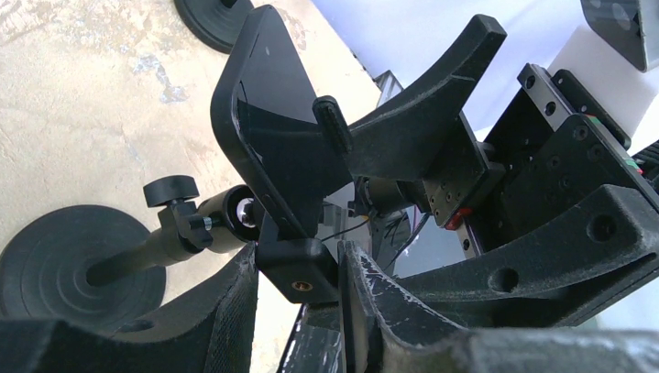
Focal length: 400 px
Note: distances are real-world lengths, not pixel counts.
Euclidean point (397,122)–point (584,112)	0.087 meters.
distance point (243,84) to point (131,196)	0.272 meters.
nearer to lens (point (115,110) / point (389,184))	Point (115,110).
